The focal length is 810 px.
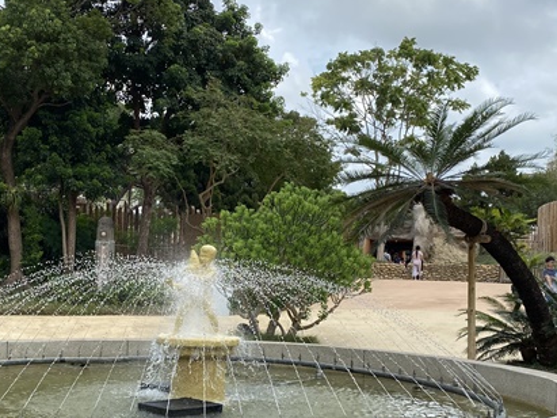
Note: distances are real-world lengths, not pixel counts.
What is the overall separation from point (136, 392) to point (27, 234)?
21.2 metres

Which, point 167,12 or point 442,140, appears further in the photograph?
point 167,12

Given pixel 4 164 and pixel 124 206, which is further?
pixel 124 206

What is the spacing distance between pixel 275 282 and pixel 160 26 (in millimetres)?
16119

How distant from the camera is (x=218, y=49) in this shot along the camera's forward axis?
30.3 meters

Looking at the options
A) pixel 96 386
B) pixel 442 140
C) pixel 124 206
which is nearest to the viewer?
pixel 96 386

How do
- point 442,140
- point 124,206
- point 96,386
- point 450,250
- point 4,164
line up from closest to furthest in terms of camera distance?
point 96,386 → point 442,140 → point 4,164 → point 124,206 → point 450,250

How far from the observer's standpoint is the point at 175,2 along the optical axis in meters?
30.0

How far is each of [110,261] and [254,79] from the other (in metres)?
9.43

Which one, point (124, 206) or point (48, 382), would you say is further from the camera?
point (124, 206)

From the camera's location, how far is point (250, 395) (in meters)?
8.14

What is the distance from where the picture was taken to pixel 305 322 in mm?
19679

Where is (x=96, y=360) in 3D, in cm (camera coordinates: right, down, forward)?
(-224, 186, 971)

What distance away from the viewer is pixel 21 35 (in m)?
23.7

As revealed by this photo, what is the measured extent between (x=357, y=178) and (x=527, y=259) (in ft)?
56.7

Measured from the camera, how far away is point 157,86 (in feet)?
97.8

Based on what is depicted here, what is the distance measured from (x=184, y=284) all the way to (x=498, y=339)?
6.99 m

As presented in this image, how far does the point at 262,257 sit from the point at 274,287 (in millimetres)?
946

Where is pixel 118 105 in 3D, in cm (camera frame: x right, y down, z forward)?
(-583, -376, 2939)

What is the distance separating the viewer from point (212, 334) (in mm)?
7219

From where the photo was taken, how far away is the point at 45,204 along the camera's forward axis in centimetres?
2899

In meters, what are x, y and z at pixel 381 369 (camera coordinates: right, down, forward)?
(1.21, 1.89, 9.46)

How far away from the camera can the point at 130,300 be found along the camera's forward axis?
24.1 m
